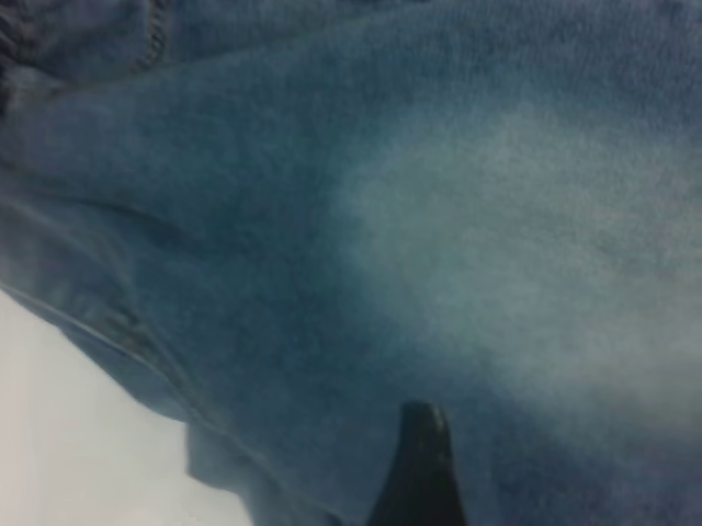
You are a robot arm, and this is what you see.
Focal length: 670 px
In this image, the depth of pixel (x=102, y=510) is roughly 252 mm.
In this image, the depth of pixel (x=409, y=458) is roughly 103 mm.
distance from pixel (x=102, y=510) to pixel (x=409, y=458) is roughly 190 mm
